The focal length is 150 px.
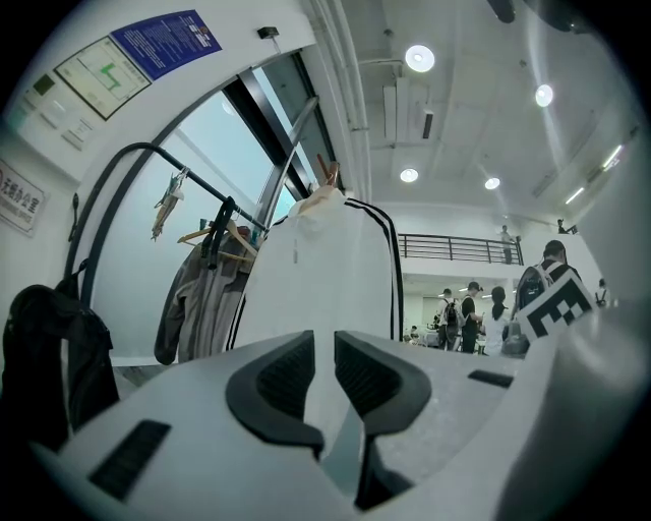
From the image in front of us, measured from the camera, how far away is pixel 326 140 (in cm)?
284.9

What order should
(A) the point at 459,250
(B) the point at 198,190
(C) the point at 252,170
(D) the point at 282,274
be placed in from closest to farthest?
(D) the point at 282,274 < (B) the point at 198,190 < (C) the point at 252,170 < (A) the point at 459,250

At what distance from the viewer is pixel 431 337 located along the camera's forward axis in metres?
3.650

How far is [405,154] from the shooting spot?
11.817 feet

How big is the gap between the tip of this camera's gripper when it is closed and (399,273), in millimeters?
221

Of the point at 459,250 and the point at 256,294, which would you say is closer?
the point at 256,294

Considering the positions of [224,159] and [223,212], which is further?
[224,159]

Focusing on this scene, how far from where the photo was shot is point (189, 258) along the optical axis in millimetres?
540

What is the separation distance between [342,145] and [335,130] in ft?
1.230

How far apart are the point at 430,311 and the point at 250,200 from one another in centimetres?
598.1

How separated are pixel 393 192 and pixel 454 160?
89.39 inches

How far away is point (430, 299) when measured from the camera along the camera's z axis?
15.366 feet

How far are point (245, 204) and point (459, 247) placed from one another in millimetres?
5585

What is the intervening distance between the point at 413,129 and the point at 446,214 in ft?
9.596

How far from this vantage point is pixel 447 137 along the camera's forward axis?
107.76 inches

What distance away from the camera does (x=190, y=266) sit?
53.1 cm

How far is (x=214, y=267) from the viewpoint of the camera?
490 mm

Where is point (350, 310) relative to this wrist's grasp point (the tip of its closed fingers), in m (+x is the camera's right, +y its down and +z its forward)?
(0.042, 0.048, 0.172)

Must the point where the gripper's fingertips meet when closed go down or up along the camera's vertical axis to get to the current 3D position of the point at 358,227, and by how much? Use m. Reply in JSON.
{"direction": "up", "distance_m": 0.123}

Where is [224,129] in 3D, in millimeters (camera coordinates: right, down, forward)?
(-714, -917, 793)

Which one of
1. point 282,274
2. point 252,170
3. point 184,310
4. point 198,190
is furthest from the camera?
point 252,170

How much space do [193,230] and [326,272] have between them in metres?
0.847

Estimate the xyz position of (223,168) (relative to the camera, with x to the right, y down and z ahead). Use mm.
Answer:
(-698, -619, 865)

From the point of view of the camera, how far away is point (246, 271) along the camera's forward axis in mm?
578

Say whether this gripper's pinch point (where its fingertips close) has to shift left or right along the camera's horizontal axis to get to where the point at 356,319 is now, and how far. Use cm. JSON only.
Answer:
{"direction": "right", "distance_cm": 5.2}

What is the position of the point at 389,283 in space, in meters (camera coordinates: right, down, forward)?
(0.123, 0.049, 0.276)
